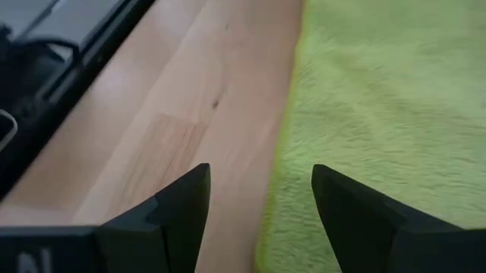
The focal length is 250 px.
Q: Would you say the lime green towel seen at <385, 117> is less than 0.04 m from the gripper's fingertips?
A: Nope.
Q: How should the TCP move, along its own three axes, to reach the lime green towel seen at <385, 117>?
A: Right: 0.061 m, up: 0.022 m, forward: 0.023 m.
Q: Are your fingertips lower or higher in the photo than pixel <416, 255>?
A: Higher.
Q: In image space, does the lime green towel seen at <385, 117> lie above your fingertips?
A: Yep.
